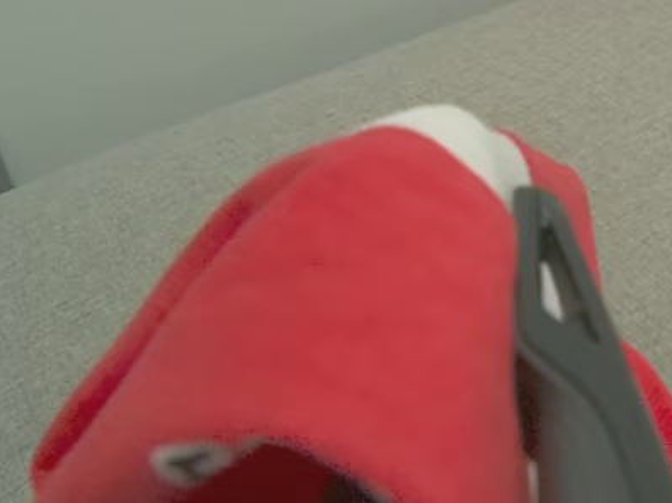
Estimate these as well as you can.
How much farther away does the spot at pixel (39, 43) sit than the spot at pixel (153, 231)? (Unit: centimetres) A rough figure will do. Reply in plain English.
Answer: Something like 30 cm.
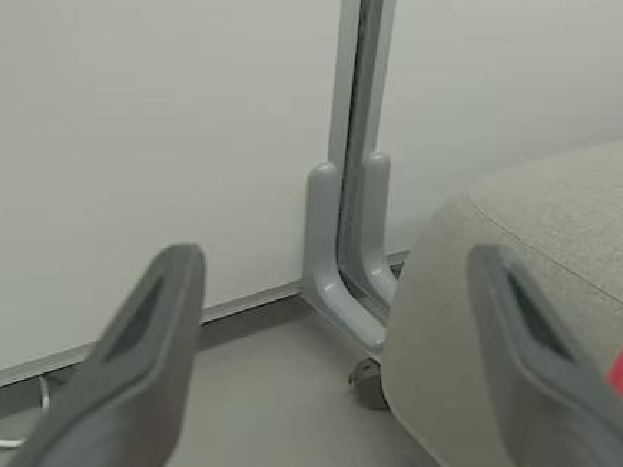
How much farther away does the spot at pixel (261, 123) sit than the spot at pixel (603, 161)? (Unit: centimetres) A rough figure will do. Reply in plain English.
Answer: Something like 17 cm.
